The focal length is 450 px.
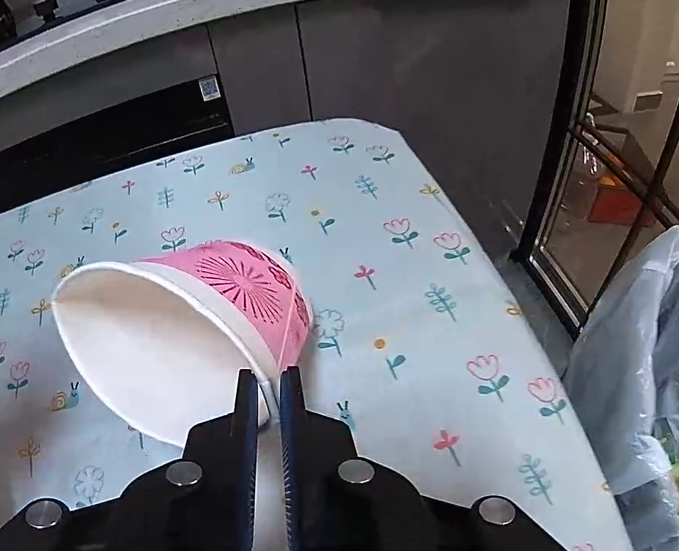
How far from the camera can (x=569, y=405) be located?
0.183 m

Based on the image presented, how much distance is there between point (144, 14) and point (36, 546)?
565 millimetres

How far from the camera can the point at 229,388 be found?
163 millimetres

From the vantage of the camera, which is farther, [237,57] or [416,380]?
[237,57]

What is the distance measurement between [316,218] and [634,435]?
20.8 cm

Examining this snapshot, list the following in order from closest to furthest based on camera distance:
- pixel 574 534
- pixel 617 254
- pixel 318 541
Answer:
pixel 318 541, pixel 574 534, pixel 617 254

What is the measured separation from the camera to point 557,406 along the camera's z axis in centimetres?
18.1

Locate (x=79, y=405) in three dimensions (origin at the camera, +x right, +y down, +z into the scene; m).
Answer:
(-0.128, 0.066, 0.192)

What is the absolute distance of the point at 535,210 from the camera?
3.346 ft

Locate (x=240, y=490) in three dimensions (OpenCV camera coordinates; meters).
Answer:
(-0.017, 0.039, 0.075)

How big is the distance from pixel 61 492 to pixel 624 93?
217.1 centimetres

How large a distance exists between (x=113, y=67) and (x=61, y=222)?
1.035ft

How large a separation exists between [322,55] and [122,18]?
27.7cm

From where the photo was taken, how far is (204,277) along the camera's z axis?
0.131 meters

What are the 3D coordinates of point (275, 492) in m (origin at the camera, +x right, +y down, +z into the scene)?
(-0.023, 0.087, 0.166)

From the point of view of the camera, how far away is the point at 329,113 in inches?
25.96

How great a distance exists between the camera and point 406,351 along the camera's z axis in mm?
205

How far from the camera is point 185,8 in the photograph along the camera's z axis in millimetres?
459

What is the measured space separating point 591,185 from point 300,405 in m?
1.011

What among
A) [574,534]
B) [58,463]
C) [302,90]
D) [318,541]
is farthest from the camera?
[302,90]

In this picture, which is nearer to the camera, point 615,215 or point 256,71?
point 256,71

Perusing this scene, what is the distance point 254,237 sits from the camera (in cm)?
26.0

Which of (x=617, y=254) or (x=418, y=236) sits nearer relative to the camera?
(x=418, y=236)
